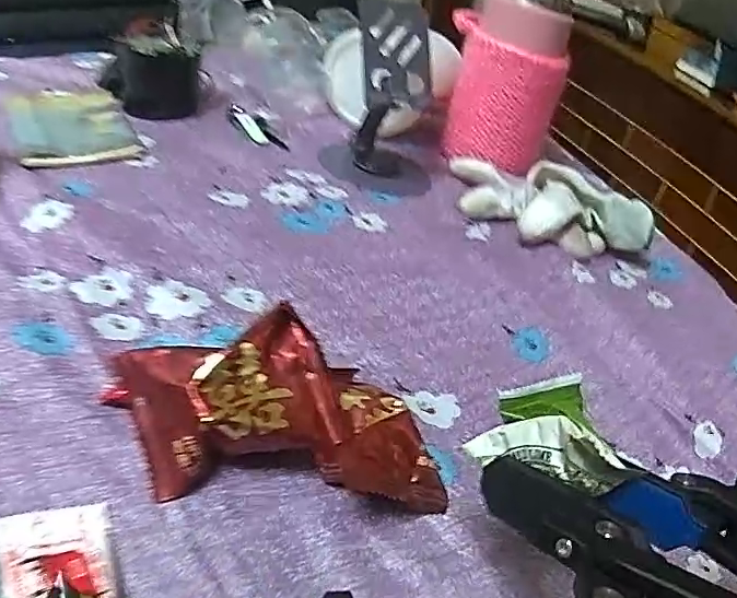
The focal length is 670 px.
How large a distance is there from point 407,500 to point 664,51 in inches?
50.32

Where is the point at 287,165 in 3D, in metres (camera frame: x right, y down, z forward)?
(-0.052, -0.090, 0.448)

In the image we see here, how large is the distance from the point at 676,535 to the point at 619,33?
1309 millimetres

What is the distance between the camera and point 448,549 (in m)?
0.23

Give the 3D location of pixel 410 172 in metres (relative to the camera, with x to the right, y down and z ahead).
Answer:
(0.033, -0.093, 0.488)

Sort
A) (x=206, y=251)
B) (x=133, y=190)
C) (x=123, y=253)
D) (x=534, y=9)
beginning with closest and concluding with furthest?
(x=123, y=253)
(x=206, y=251)
(x=133, y=190)
(x=534, y=9)

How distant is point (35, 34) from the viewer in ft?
3.81

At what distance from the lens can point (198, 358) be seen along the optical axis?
0.22 metres

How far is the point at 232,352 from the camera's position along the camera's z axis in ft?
0.72

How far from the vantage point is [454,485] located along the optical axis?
9.96 inches

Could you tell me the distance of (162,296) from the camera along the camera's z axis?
283mm

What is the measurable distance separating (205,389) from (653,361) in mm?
264

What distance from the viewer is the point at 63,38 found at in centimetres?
119.5

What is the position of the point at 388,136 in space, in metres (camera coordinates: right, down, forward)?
(0.020, -0.129, 0.526)

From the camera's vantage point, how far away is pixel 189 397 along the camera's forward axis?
20.9cm

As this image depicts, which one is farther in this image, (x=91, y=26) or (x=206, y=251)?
(x=91, y=26)

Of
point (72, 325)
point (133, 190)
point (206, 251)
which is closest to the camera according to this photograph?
point (72, 325)

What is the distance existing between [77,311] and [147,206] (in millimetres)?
110

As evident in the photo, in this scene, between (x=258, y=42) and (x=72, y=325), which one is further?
(x=258, y=42)

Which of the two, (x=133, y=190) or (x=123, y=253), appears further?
(x=133, y=190)

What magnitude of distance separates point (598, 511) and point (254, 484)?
4.77 inches

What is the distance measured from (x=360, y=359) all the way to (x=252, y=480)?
91 millimetres

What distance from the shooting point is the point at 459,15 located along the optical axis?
480 mm
